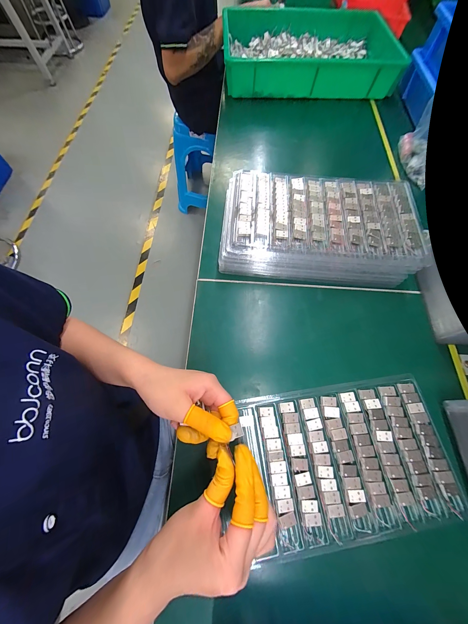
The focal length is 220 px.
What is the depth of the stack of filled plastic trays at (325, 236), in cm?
37.1
